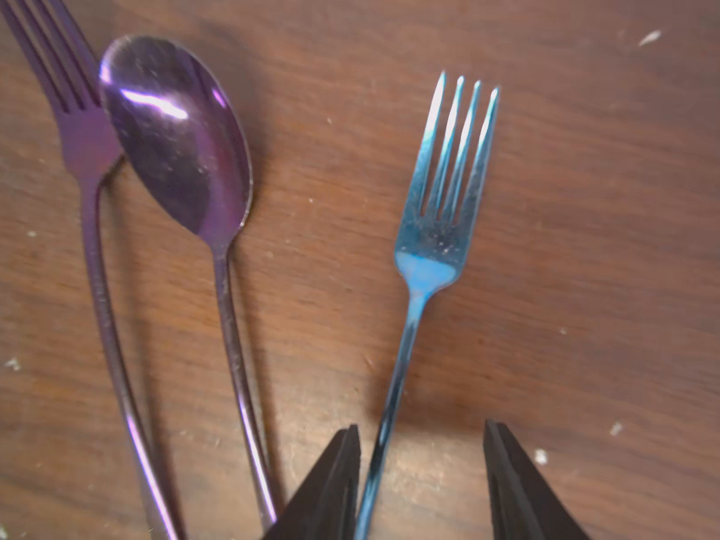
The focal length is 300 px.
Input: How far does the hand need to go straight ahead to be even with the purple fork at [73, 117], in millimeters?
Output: 52 millimeters
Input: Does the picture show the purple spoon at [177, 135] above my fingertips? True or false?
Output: True
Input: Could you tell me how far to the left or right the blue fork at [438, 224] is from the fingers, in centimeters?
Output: Right: 1 centimeter
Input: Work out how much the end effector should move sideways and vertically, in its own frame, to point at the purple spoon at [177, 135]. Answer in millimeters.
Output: Left: 68 millimeters, up: 81 millimeters
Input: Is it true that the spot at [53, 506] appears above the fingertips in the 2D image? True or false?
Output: False
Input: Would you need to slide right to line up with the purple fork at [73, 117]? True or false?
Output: False
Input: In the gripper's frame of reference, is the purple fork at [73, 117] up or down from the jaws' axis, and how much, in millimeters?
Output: Up: 85 millimeters
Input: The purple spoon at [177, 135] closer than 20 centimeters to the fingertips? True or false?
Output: True
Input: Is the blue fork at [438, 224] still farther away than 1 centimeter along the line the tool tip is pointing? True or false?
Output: True
